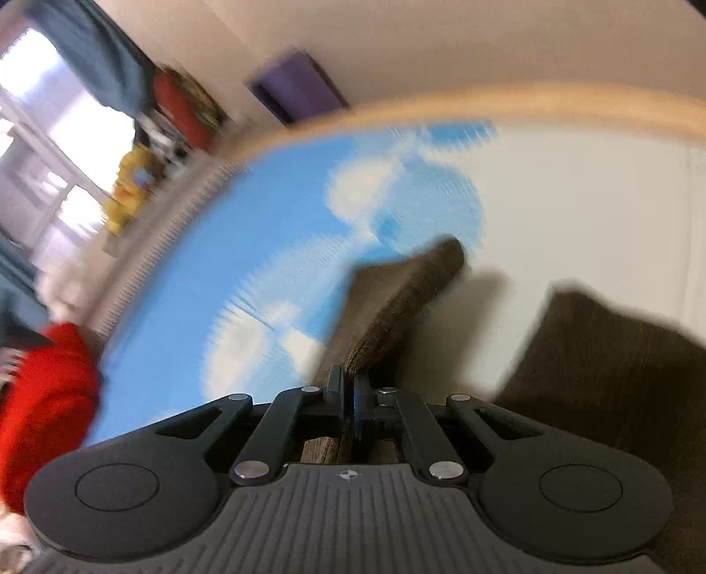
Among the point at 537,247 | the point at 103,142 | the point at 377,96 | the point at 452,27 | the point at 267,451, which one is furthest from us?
the point at 103,142

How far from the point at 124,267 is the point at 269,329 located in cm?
97.3

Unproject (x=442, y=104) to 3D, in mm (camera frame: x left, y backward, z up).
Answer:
(-129, -402, 274)

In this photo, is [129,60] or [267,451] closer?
[267,451]

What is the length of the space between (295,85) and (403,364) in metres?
1.004

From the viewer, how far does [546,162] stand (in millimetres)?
280

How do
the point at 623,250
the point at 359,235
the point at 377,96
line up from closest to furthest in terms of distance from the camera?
the point at 623,250
the point at 359,235
the point at 377,96

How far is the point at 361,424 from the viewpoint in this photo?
0.295 feet

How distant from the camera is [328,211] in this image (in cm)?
47.5

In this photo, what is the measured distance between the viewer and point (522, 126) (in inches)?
12.61

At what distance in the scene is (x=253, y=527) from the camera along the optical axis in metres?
0.041

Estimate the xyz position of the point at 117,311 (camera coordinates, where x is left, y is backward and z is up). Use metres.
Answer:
(0.883, -1.009, -0.060)

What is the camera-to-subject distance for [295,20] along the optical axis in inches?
30.13

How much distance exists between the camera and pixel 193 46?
86.8cm

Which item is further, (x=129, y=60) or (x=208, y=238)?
(x=129, y=60)

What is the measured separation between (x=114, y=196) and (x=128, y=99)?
529 millimetres

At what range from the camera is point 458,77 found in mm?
686

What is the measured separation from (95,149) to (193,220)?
119.7 cm

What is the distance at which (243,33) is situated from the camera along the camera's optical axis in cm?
90.7

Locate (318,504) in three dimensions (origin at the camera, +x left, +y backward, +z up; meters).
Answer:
(0.006, -0.048, -0.035)

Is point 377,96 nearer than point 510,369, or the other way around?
point 510,369

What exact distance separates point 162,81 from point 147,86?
426 millimetres

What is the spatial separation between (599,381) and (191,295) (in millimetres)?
669
